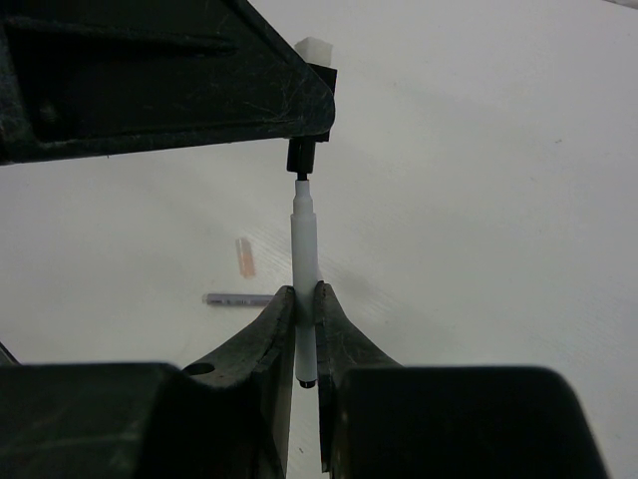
Estimate, in the real 3D scene, the distance from the surface at (x=427, y=72) to the surface at (x=265, y=237). Use meters. Format: JSON
Answer: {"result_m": 0.261}
Estimate, in the real 3D scene, the distance from the surface at (x=336, y=223) to the surface at (x=473, y=167). Use meters. Format: JSON
Answer: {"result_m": 0.149}
Estimate, in the real 3D scene, the distance from the surface at (x=159, y=247) to the surface at (x=98, y=65). Use meters. Format: JSON
Answer: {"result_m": 0.373}
Hey, which is nearer the camera, the surface at (x=336, y=223) or the surface at (x=98, y=65)? Format: JSON
Answer: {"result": "surface at (x=98, y=65)"}
What's the distance to the surface at (x=473, y=167) from the camera position? Use meters. Format: JSON
Answer: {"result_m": 0.397}
Say whether the surface at (x=159, y=247) is located less than 0.2 m from the camera that shot this. Format: JSON
Answer: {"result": false}
Please tell me the depth of the surface at (x=427, y=72) as seen from the camera. Use meters. Format: JSON
Answer: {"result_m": 0.445}
